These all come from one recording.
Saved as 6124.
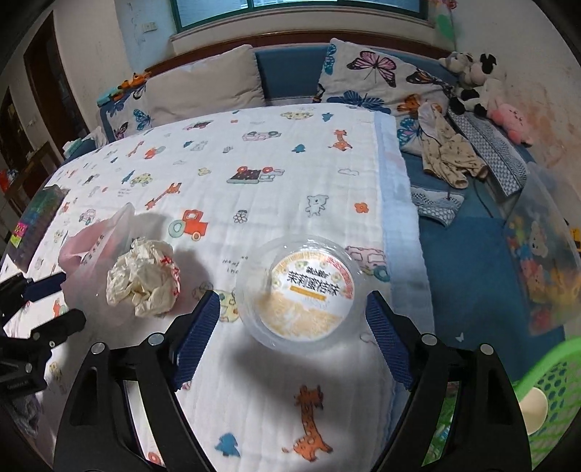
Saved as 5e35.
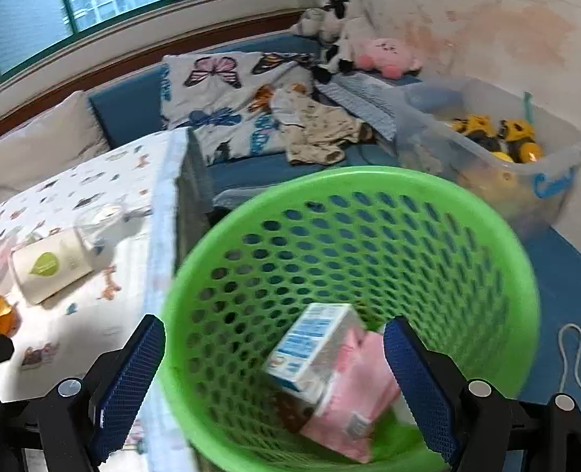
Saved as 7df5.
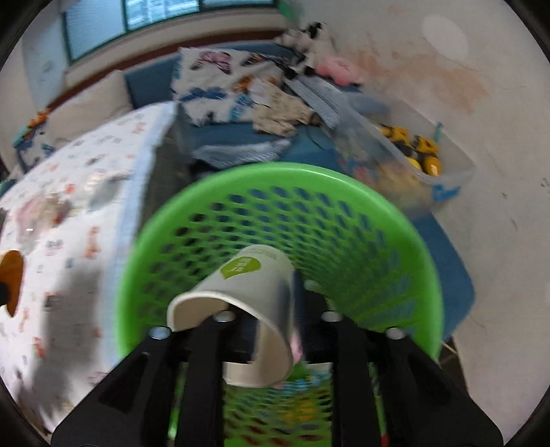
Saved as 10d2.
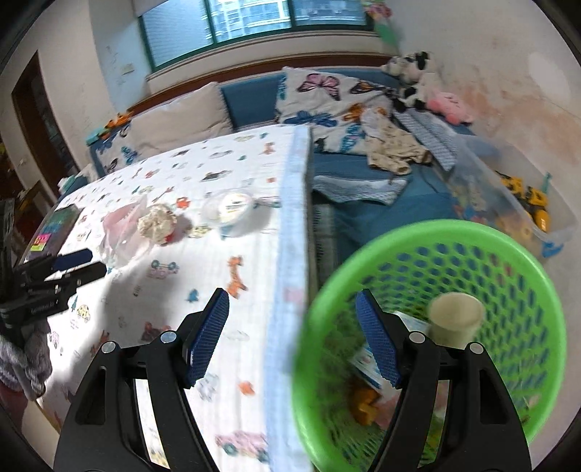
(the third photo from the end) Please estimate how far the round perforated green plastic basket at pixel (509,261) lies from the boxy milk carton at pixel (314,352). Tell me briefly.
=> About 196 millimetres.
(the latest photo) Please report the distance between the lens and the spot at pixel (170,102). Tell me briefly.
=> Around 950 millimetres.
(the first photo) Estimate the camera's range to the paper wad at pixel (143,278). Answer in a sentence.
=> The depth is 113 millimetres.
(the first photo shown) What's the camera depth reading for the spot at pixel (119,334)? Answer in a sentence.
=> I'd estimate 131 millimetres.
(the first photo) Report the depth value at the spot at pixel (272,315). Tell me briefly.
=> Looks like 115 millimetres.
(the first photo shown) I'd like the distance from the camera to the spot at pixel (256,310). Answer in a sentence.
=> Its depth is about 118 millimetres.
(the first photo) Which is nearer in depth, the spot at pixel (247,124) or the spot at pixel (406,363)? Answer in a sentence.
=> It looks like the spot at pixel (406,363) is nearer.
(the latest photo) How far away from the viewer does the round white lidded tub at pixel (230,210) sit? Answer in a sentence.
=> I'd estimate 269 millimetres.
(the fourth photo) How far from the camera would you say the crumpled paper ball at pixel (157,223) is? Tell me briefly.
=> 249 millimetres or so.
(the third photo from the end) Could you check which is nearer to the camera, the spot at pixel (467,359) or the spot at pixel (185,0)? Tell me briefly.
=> The spot at pixel (467,359), it seems.
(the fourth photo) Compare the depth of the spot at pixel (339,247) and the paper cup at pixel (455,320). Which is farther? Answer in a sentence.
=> The spot at pixel (339,247) is the farther one.
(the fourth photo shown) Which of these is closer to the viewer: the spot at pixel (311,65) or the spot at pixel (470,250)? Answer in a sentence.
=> It looks like the spot at pixel (470,250) is nearer.
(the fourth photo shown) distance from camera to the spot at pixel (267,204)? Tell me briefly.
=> Roughly 298 millimetres.
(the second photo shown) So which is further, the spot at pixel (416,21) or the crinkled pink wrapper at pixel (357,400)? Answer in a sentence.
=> The spot at pixel (416,21), it's more distant.
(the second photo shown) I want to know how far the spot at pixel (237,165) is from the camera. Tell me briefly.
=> Maybe 1072 millimetres.
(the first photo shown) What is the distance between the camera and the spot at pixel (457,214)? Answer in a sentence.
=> Its depth is about 531 millimetres.
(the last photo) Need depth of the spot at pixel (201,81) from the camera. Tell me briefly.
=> About 1173 millimetres from the camera.
